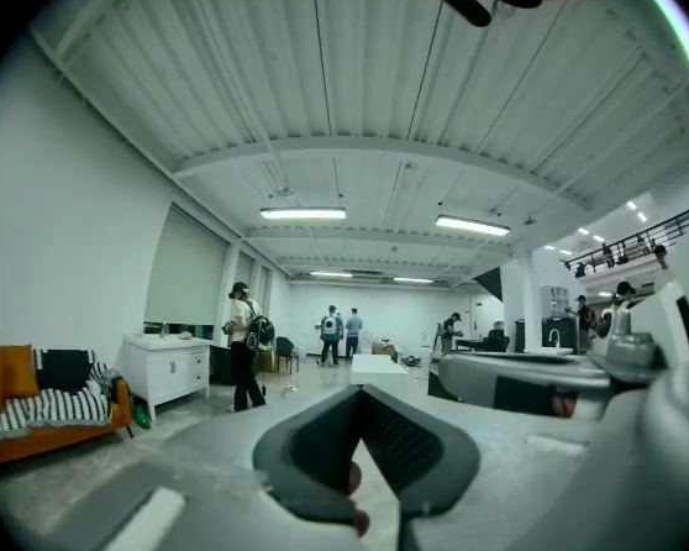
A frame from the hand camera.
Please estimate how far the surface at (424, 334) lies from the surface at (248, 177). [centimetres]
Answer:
526.4
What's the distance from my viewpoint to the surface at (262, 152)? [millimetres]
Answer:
1537
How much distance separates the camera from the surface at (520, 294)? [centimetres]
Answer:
284.9
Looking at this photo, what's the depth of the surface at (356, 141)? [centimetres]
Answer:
149.1
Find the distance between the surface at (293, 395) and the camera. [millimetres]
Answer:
2399
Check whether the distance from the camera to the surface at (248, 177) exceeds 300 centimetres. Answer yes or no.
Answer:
no
